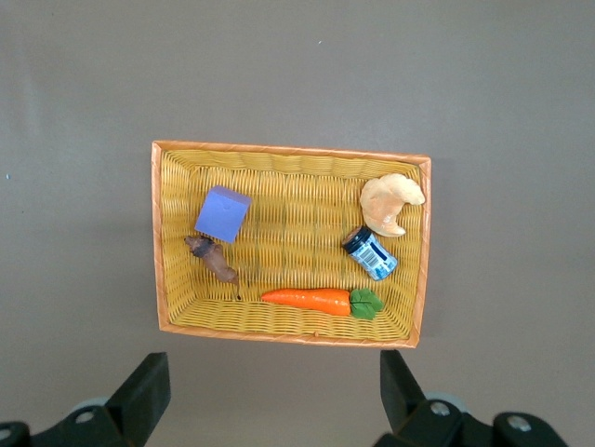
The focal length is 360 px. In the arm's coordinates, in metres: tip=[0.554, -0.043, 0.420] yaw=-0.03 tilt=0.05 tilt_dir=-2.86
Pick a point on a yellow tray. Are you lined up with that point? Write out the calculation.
Yellow tray: at (297, 241)
Spot straight below the gripper: (302, 228)
Gap right in the picture ≈ -0.008 m
Gap up in the picture ≈ -0.022 m
Picture right, in the arm's axes = (cos(yaw), sin(yaw)) = (cos(-0.03), sin(-0.03)) = (1.000, -0.030)
Picture up, in the arm's axes = (-sin(yaw), cos(yaw)) = (0.030, 1.000)
Move = gap right × picture right + gap up × picture up = -0.008 × (1.000, -0.030) + (-0.022) × (0.030, 1.000) = (-0.009, -0.022) m
Target = tip + move = (0.554, -0.043) + (-0.009, -0.022) = (0.545, -0.065) m
Length of the move = √((-0.009)² + (-0.022)²) = 0.024 m
Lined up (within 0.02 m)? 0.024 ≥ 0.02, so no
